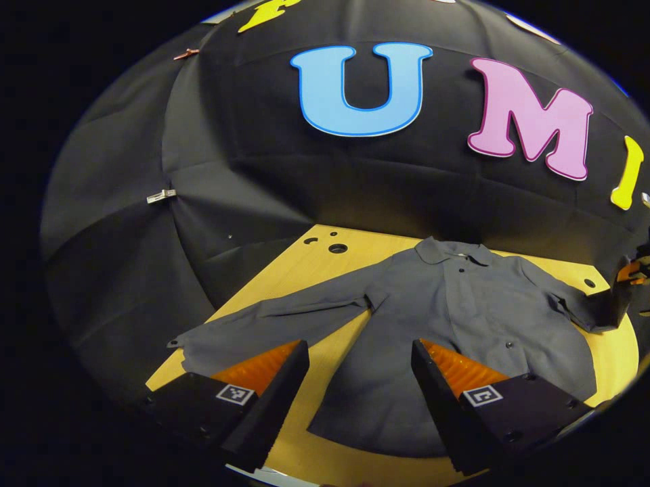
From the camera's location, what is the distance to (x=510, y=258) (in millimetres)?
452

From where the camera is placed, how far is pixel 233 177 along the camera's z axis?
2.212 feet

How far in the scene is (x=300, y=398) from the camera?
22.7cm

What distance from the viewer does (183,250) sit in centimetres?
63.0

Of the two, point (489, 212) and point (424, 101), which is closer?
point (424, 101)

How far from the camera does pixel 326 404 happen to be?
0.207 meters

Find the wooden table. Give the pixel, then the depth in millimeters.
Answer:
[335,339], 326 millimeters

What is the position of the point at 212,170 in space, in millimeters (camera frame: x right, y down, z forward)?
(-393, -279, 634)

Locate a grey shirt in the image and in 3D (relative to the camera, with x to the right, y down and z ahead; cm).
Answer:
(464, 318), at (24.1, 15.4, 30.4)

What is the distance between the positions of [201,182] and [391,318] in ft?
2.347

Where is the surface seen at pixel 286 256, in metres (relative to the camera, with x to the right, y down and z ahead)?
(-0.111, 0.041, 0.604)

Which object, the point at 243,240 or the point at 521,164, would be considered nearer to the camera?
the point at 521,164

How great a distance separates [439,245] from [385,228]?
0.578ft

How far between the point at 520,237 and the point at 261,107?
855 mm

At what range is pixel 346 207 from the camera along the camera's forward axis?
2.116 feet

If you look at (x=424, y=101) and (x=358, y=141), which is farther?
(x=358, y=141)

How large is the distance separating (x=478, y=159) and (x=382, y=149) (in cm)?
22.6

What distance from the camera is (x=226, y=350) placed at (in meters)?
0.298

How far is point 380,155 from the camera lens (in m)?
0.464
